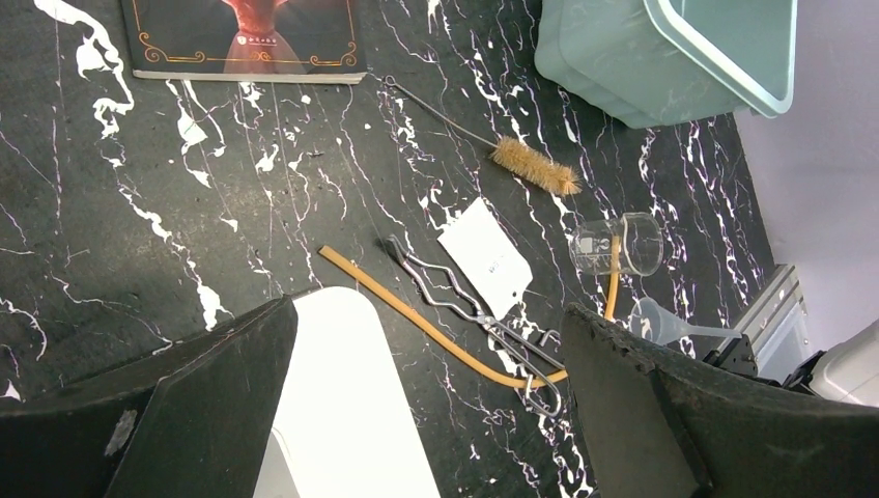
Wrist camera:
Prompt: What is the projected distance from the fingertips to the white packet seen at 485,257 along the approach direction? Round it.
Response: 17 cm

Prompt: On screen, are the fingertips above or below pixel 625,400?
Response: Above

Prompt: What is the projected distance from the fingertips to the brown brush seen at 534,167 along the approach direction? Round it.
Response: 24 cm

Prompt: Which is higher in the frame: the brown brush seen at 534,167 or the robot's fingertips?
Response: The brown brush seen at 534,167

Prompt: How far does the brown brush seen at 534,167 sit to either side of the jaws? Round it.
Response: Right 9 cm

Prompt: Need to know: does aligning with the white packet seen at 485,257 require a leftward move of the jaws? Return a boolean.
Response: False

